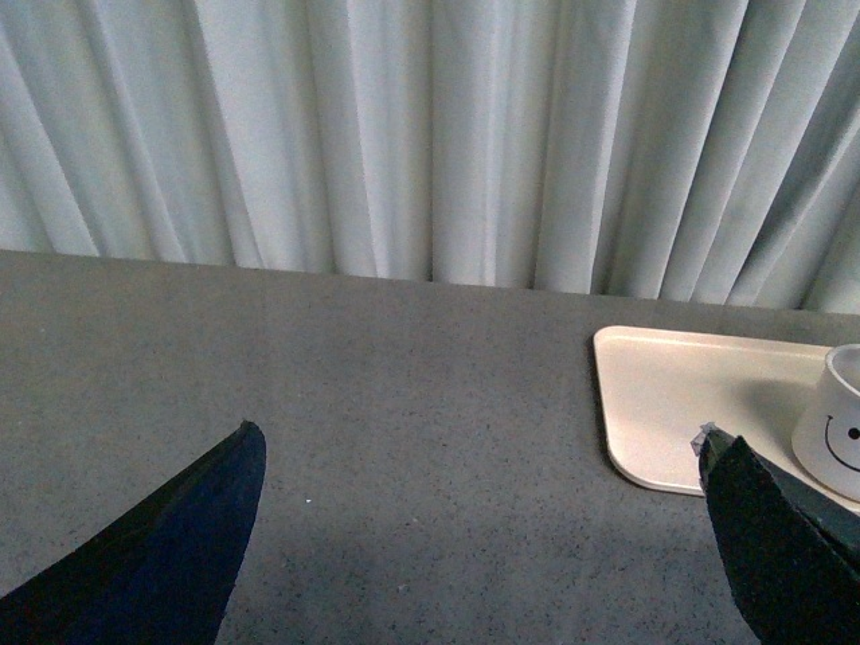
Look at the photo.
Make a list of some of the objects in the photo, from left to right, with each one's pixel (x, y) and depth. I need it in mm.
1. beige tray: [657, 387], 507 mm
2. gray curtain: [706, 151], 543 mm
3. white cup: [825, 438], 390 mm

